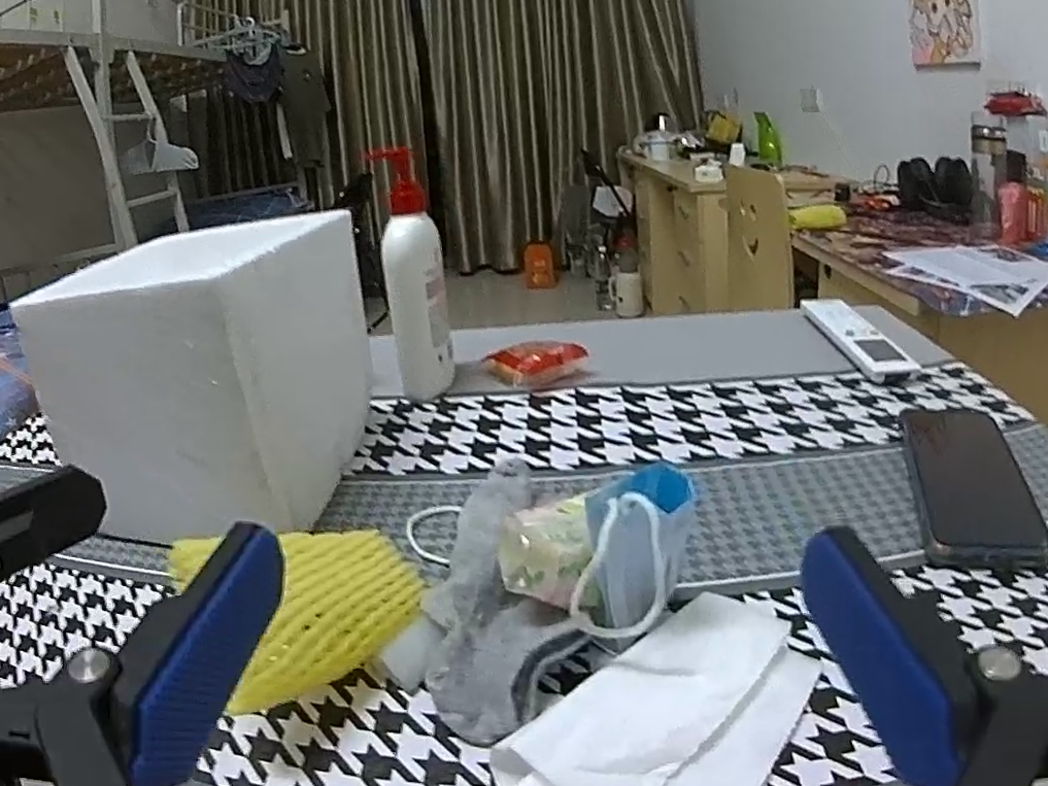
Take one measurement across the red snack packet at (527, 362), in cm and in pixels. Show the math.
Actual span ≈ 8.0 cm
Endpoints: (488, 365), (583, 360)
Span in the image = √((583 − 488)² + (365 − 360)²) = 95 px
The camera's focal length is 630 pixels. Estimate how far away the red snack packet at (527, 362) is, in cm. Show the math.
Distance from the camera = focal length × actual span ÷ span in the image = 630 × 8.0 ÷ 95 = 53.1 cm
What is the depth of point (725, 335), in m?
0.594
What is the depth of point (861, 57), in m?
1.642
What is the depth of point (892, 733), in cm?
6.8
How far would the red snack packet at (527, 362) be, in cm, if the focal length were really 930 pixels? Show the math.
Distance from the camera = focal length × actual span ÷ span in the image = 930 × 8.0 ÷ 95 = 78.3 cm
